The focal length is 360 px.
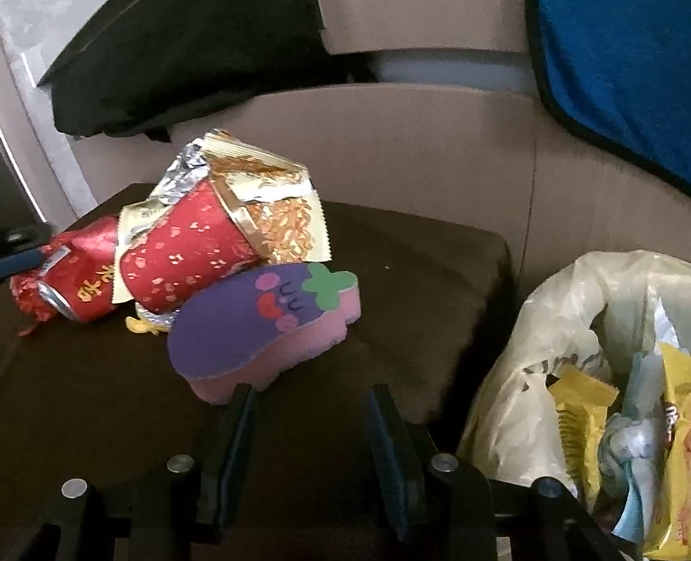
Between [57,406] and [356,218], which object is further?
[356,218]

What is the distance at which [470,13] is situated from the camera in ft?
0.568

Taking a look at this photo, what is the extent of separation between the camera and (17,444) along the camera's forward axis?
0.160 m

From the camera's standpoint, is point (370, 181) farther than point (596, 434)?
Yes

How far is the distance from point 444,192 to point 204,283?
19.1 cm

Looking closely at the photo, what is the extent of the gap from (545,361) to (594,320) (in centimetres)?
7.4

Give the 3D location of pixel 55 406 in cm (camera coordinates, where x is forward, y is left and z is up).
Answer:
(18.7, 20.6, -8.9)

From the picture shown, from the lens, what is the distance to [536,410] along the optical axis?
0.127 m

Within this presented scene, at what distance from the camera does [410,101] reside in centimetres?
24.0

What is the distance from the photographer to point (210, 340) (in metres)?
0.177

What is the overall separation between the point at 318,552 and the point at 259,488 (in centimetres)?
4.2

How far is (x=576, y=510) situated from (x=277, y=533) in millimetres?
122

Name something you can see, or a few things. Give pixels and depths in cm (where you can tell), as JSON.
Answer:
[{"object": "red cup", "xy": [189, 260], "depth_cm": 19.1}, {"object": "blue cushion", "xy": [667, 48]}, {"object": "wrapper", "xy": [277, 208], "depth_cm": 24.8}, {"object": "purple-pink eggplant sponge", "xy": [253, 326], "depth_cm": 18.3}, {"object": "pale plastic bag", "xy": [537, 361], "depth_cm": 14.5}, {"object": "can", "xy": [82, 278], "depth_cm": 23.5}]

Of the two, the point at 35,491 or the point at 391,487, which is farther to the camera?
the point at 35,491

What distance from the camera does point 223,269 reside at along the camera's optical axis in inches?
7.91

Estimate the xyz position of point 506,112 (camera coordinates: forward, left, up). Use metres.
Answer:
(0.206, -0.109, 0.112)

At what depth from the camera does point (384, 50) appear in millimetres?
225

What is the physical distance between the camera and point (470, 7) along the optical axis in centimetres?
17.0
